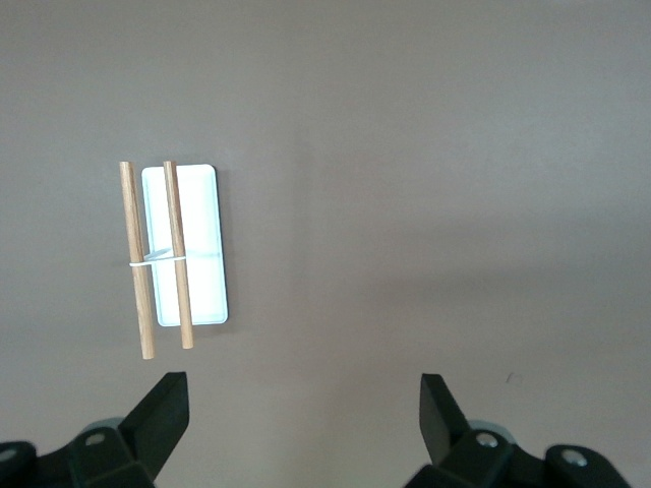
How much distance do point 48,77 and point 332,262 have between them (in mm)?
488

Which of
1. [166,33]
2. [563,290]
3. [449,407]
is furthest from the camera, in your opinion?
[563,290]

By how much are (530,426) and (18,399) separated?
0.829 meters

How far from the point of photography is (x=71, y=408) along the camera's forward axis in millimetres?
623

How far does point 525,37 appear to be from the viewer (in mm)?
573

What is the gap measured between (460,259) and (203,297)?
399 mm

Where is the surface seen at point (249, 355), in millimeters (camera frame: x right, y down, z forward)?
(-125, 169, 621)

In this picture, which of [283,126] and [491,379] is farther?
[491,379]

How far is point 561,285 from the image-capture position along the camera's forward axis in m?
0.623

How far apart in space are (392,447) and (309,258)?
0.345 m

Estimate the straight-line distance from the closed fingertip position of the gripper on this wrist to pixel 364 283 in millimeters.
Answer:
453

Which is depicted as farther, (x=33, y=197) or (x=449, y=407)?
(x=33, y=197)

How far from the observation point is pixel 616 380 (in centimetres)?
64.7

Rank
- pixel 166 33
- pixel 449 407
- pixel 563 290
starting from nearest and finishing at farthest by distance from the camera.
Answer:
1. pixel 449 407
2. pixel 166 33
3. pixel 563 290

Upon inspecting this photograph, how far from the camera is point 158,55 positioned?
560 mm

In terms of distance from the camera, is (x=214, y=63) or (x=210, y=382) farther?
(x=210, y=382)

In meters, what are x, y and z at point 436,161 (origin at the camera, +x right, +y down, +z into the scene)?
(0.163, -0.131, 0.592)

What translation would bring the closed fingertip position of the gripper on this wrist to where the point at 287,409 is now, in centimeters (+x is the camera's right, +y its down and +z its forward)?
(-5.6, 19.8, 47.0)

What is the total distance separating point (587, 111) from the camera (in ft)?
1.934

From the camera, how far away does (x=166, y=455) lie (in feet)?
0.429

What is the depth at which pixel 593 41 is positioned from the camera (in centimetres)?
57.7

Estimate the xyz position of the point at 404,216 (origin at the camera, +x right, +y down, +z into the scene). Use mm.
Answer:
(115, -49, 601)

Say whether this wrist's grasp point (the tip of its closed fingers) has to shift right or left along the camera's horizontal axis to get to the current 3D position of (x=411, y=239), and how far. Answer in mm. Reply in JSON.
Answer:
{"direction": "right", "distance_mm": 137}

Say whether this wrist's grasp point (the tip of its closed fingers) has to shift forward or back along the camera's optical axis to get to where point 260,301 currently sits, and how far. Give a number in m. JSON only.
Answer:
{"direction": "forward", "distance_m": 0.446}

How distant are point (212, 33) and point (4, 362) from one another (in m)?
0.594

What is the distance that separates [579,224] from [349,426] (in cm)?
48.7

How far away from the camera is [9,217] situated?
0.583 m
